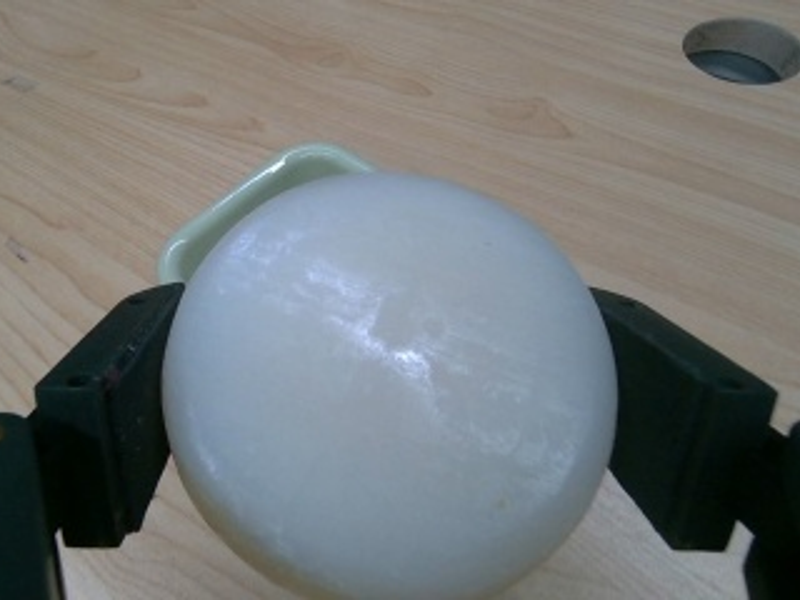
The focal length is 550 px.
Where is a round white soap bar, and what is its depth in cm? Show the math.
Location: (391, 383)
Opposite edges: (166, 386), (613, 386)
Span in the image = 613 - 166 = 447 px
Real span ≈ 6.1 cm
Distance = focal length * real span / span in the image = 550 * 6.1 / 447 = 7.5 cm
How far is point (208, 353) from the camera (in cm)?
7.4
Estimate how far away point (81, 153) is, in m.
0.268
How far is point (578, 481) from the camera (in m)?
0.067
